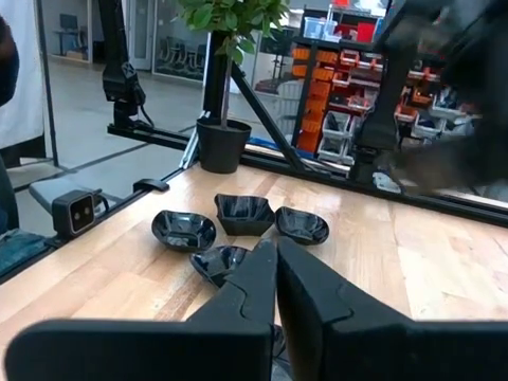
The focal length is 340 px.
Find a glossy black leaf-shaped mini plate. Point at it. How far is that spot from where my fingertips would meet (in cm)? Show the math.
Where the fingertips would meet: at (271, 250), depth ≈ 10.9 cm
Glossy black leaf-shaped mini plate: at (184, 231), depth ≈ 46.4 cm
Forward = object depth - fingertip depth = 46.4 - 10.9 = 35.5 cm
Right of the fingertips ≈ -8.3 cm
Down from the fingertips ≈ 3.5 cm
Straight-line distance = √(forward² + right² + down²) = √(35.5² + (-8.3)² + 3.5²) = 36.6 cm
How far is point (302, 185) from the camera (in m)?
0.750
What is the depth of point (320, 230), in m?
0.518
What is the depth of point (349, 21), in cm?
284.9
